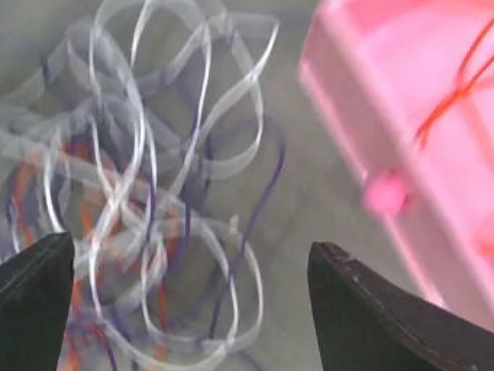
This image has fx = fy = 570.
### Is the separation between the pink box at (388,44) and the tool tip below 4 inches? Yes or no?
no

